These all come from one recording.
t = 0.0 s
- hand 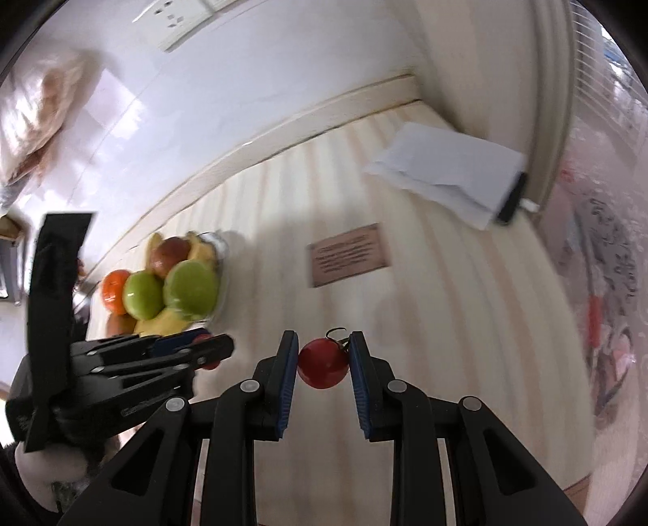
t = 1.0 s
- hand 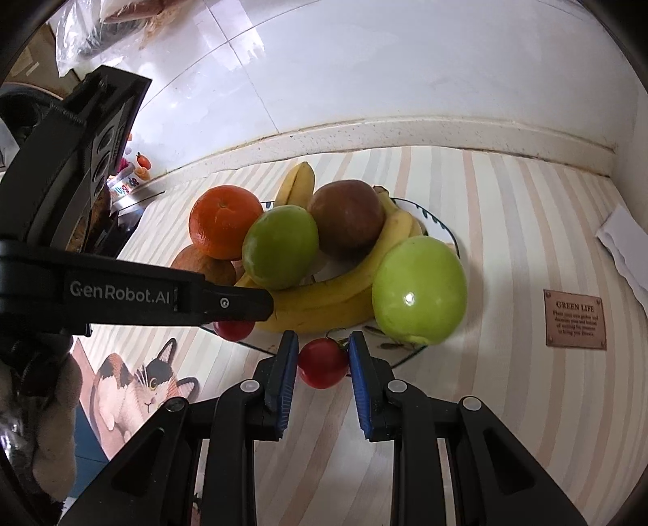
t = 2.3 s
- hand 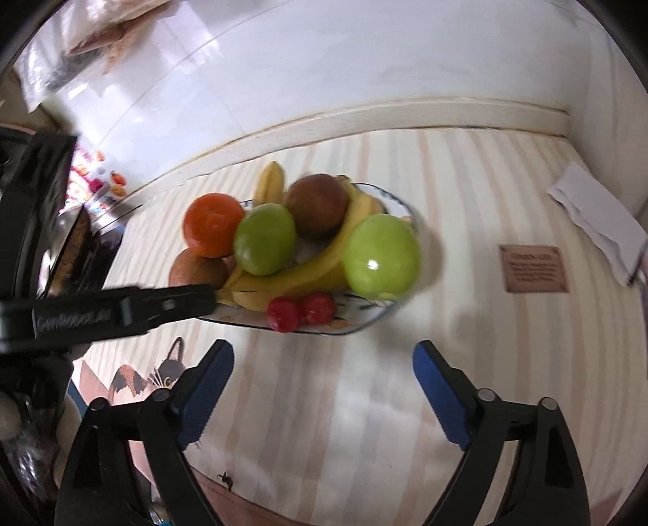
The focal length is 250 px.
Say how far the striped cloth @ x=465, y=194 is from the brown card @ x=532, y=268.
About 10.8 cm, straight-line.
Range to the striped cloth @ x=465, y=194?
Somewhere near 22.9 cm.
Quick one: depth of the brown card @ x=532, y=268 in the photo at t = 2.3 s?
Estimated at 17.1 cm.
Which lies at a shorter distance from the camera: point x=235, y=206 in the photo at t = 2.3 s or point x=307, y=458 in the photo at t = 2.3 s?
That's point x=307, y=458 in the photo at t = 2.3 s.
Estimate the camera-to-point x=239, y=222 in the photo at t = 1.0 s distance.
It's about 17.8 cm away.
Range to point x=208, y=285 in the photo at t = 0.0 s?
About 21.1 cm.
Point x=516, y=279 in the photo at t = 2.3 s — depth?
Depth: 17.4 cm.
